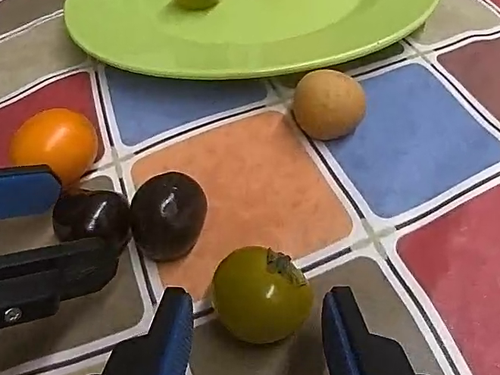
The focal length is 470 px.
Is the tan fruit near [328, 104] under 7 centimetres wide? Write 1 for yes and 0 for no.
1
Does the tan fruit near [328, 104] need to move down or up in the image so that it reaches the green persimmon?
down
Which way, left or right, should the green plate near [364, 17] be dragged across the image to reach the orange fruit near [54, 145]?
left
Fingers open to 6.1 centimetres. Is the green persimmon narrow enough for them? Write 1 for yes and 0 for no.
1
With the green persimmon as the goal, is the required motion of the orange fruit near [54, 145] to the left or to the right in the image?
right
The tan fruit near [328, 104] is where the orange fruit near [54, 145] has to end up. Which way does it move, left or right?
right
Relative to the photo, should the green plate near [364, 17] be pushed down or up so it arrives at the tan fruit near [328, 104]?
down
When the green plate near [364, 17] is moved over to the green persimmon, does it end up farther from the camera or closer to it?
closer
